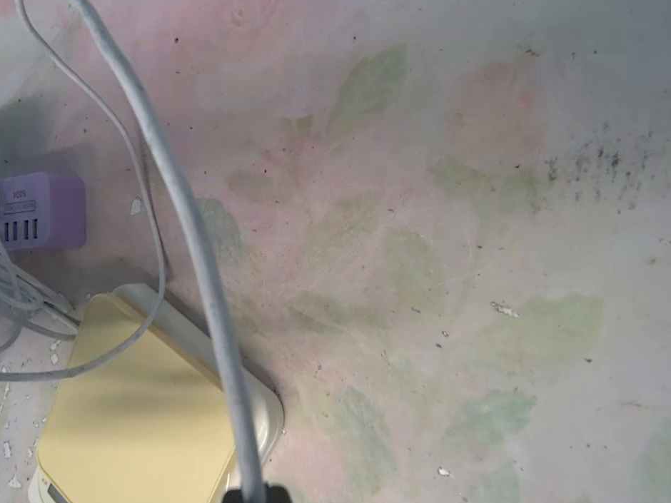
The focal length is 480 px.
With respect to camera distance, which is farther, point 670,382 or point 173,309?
point 173,309

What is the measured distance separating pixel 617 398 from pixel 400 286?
97mm

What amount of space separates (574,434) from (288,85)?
212 millimetres

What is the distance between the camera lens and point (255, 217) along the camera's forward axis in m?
0.284

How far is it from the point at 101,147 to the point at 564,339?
0.302 meters

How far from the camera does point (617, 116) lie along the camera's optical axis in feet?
0.751

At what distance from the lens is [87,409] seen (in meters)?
0.285

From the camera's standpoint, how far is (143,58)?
0.313 meters

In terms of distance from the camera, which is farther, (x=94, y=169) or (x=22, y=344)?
(x=22, y=344)

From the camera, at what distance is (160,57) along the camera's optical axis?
30.8 centimetres

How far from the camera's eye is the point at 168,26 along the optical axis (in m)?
0.306

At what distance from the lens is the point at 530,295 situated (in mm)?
240

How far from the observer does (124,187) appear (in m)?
0.317

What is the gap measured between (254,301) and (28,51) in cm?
28.2

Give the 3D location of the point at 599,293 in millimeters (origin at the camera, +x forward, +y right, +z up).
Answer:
(231, 108, -16)

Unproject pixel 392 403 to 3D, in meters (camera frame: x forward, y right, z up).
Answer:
(0.259, 0.026, -0.072)

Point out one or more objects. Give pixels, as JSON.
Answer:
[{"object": "white cable", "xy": [183, 204]}]

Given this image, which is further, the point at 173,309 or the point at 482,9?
the point at 173,309
